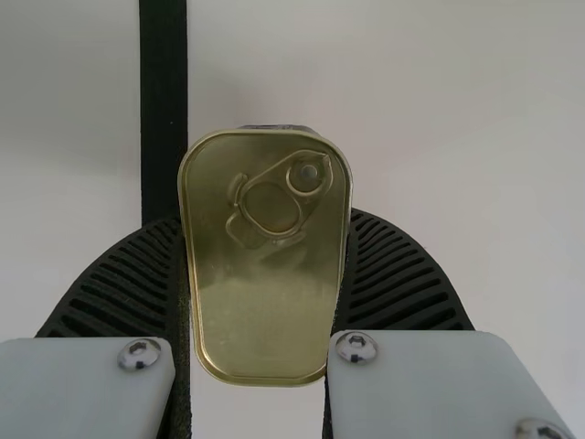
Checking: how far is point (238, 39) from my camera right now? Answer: 0.202 m
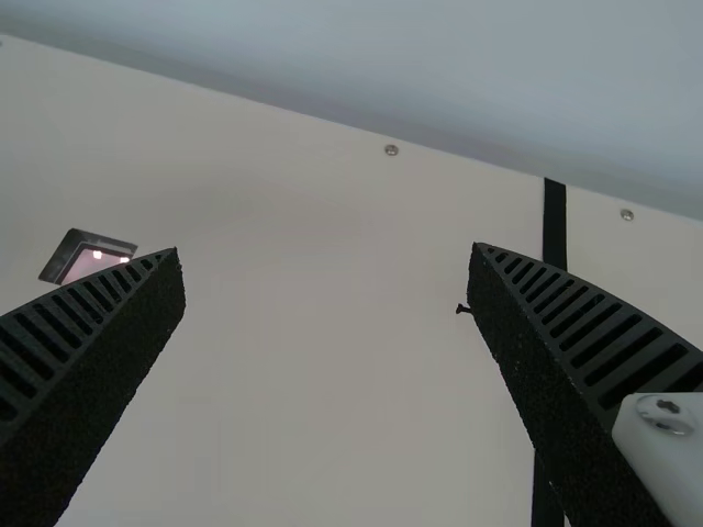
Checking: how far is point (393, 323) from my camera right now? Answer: 0.367 m
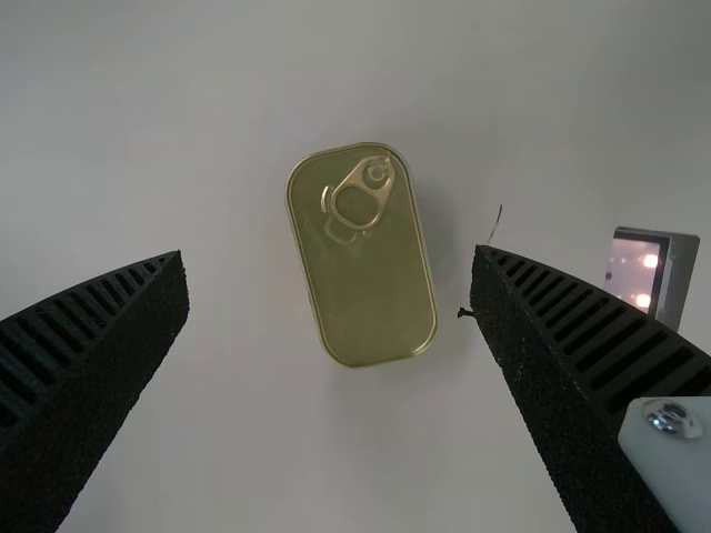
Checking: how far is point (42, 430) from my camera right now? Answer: 0.066 m
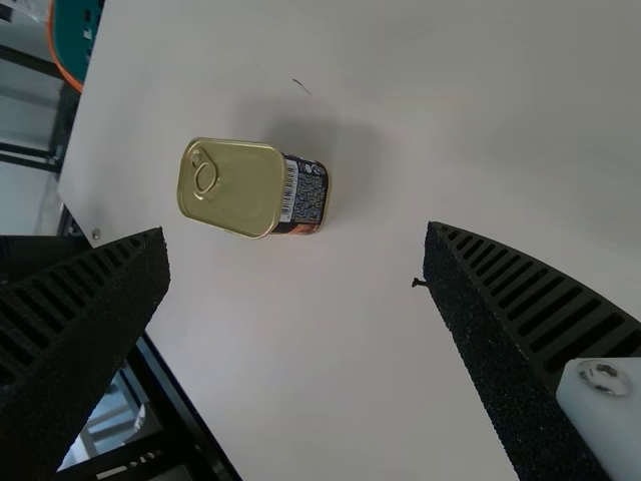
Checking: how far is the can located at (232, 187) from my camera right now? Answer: 0.251 m
